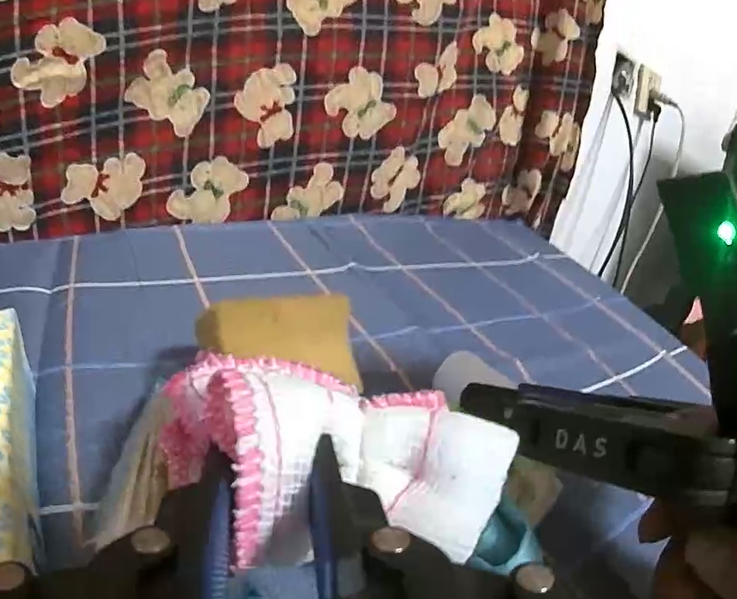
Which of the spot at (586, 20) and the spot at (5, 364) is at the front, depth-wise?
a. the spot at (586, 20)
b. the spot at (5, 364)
b. the spot at (5, 364)
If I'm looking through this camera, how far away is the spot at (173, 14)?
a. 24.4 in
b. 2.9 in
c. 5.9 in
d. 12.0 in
d. 12.0 in
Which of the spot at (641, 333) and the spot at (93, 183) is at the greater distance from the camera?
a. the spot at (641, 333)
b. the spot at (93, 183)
a. the spot at (641, 333)
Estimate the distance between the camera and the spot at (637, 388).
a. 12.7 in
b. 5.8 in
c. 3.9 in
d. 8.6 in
a. 12.7 in
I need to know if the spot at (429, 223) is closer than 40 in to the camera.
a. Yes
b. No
a. Yes
